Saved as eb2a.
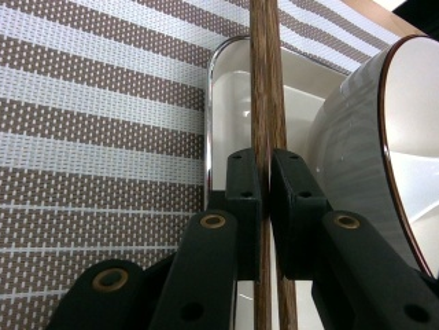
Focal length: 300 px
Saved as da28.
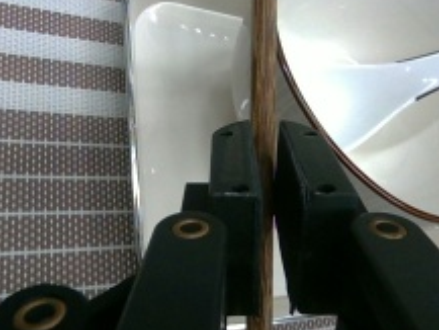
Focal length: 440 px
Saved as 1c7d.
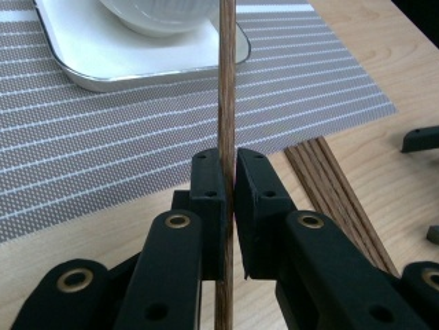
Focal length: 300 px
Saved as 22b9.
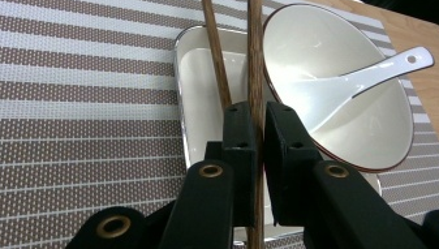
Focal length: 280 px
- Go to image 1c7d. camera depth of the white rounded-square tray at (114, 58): 20.7 cm
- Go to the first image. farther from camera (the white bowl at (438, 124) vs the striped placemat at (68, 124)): The white bowl
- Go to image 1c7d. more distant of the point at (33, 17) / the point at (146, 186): The point at (33, 17)
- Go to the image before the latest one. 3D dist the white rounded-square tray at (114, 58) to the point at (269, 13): 18.6 cm
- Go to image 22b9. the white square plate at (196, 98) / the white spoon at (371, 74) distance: 12.1 cm
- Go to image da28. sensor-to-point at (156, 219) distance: 16.1 cm
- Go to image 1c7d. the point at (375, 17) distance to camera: 40.4 cm
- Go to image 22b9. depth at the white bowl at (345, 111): 20.7 cm
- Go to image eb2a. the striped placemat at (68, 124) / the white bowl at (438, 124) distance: 16.8 cm
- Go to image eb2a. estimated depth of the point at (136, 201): 11.0 cm
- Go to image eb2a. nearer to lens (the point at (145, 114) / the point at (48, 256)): The point at (48, 256)
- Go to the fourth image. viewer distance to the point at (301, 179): 7.8 cm
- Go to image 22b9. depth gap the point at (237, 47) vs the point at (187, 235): 17.1 cm
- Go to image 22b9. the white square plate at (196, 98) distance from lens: 19.6 cm
